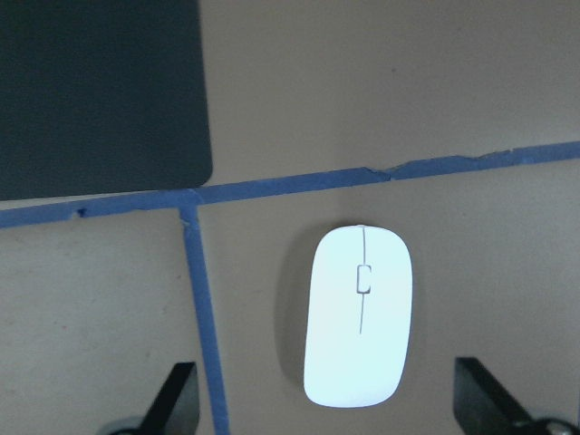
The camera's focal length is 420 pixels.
To bring the tool in line with the mouse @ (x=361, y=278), nudge it right.
The forward distance from the fingertips along the gripper's pointing direction to the mouse is 7 cm.
